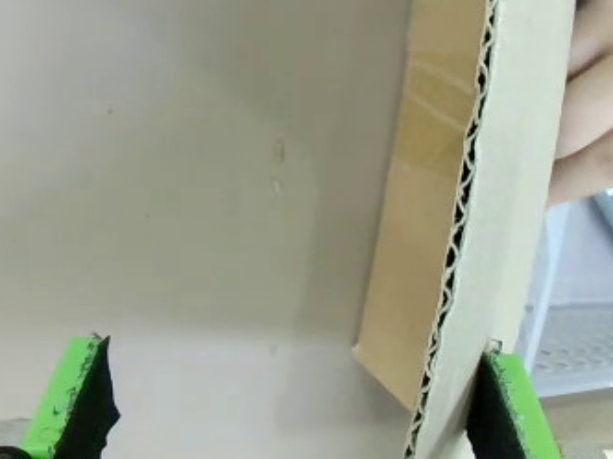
The distance from the camera to pixel (294,286) comes out to 0.30 m.
The depth of pixel (128,229) is 0.27 m.
Comparing how far pixel (414,10) and pixel (580,59) are from the camera, the farther is pixel (414,10).
The extra depth of pixel (318,413) over pixel (126,275) is 0.05 m.
